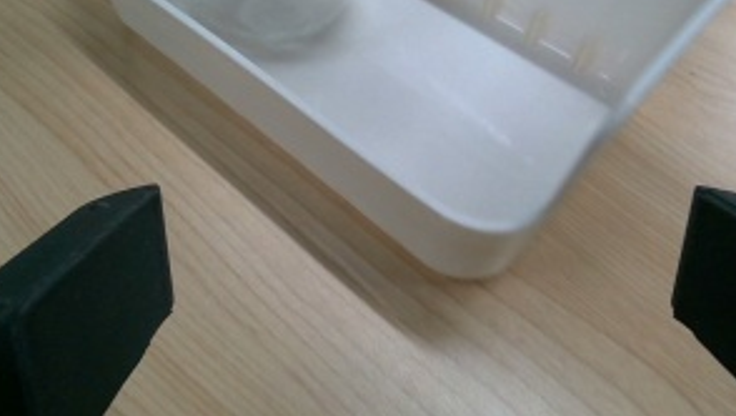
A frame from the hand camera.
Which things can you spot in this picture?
A white tray with a clear round object in it, a wooden surface, and two dark gripper fingers.

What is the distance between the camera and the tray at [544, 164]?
217 mm

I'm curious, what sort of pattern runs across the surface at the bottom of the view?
Light wood grain streaks

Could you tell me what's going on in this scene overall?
A white, round-cornered container sits on a pale wooden surface, with something clear and round inside it. Two dark gripper fingers reach in from the left and right edges. The view is close up and a little blurry.

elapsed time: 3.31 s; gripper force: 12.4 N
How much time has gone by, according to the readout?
3.31 s

